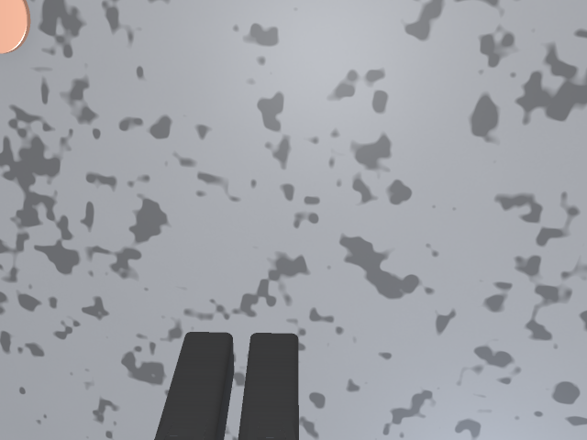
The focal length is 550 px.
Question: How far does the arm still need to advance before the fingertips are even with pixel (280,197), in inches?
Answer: 2.5 inches

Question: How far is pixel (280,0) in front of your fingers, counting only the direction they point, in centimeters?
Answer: 7.2 centimeters

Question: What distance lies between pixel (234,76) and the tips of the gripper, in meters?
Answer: 0.084 meters

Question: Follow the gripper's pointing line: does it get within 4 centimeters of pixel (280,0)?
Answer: no

